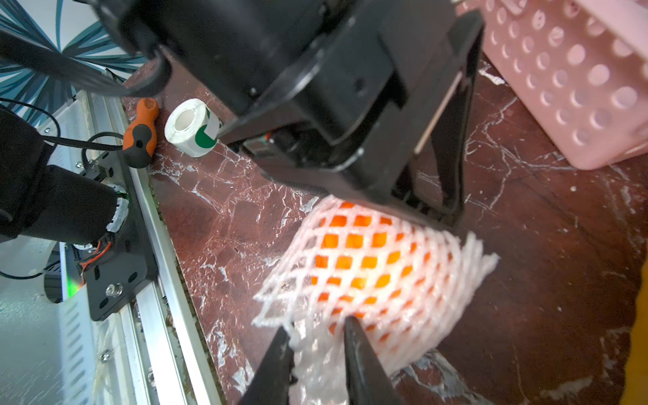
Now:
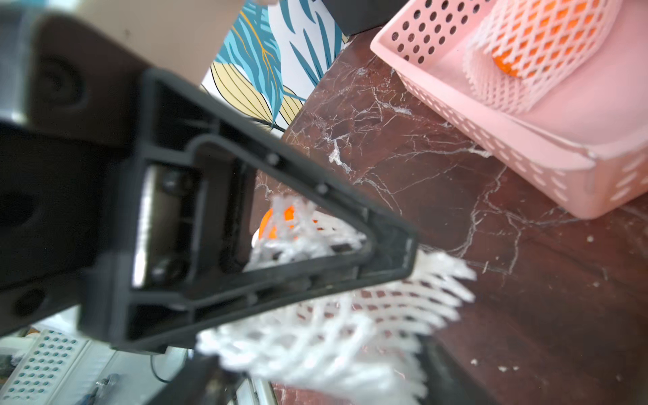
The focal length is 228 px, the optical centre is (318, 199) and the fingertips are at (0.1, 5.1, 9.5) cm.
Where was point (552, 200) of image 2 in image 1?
[555, 143]
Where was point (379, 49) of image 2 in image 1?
out of view
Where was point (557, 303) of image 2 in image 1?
[527, 242]
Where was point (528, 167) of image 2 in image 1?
[563, 100]
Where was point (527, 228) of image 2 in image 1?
[518, 168]
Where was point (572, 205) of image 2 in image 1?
[580, 153]
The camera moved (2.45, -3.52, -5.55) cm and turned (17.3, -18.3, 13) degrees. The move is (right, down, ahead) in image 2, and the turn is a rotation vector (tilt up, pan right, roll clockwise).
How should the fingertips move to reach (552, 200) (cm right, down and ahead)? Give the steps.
Match in image 1: (555, 143)
Lens distortion: small
Corrected for the turn = (555, 143) rotated by (-17.3, 18.3, -13) degrees = (727, 118)
Parallax in x = 727 − 552 = 175 px
Pixels from centre = 727 − 318 = 409 px
Depth = (focal length × move right − pixels from centre × move ahead) ÷ parallax = (228 × 2.45 − 409 × (-5.55)) ÷ 175 = (558.6 − (-2269.95)) ÷ 175 = 2828.55 ÷ 175 = 16.2 cm
Right of the camera ≈ 16.8 cm
Down from the camera ≈ 0.0 cm
Offset = (right, down, depth) − fingertips = (16.8, 0.0, 16.2) − (0.1, 5.1, 9.5) = (16.7, -5.1, 6.7) cm
Between the fingers? no
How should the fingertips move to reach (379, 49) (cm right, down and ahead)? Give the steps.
Match in image 1: out of view, so can't triangulate
Depth ≈ 25.3 cm
Right of the camera ≈ 6.8 cm
Down from the camera ≈ -15.6 cm
Offset = (right, down, depth) − fingertips = (6.8, -15.6, 25.3) − (0.1, 5.1, 9.5) = (6.7, -20.7, 15.8) cm
Between the fingers? no
